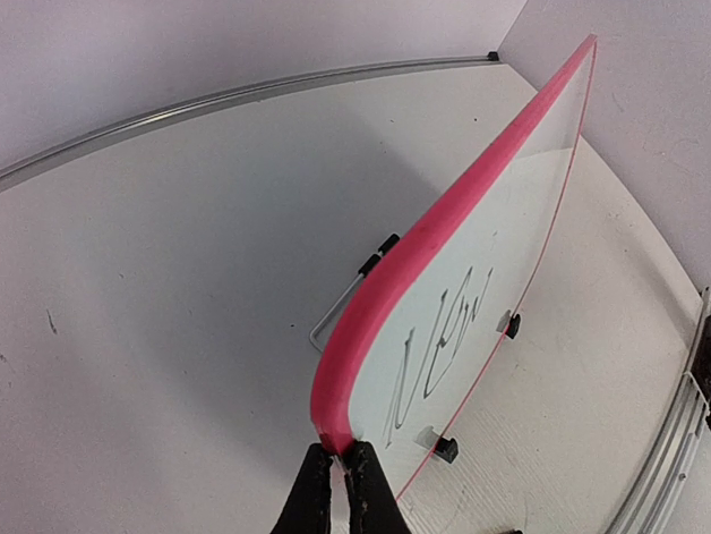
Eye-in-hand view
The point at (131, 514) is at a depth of 8.9 in.
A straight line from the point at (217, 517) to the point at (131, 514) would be 2.8 in long.
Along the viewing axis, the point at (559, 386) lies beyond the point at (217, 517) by 5.8 in.
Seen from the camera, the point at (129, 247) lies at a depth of 13.0 in.
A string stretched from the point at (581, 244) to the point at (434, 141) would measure 11.0 in.
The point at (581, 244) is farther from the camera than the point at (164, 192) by 6.2 in.
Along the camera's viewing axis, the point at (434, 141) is 21.1 in out.
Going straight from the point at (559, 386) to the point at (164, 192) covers 19.4 in.
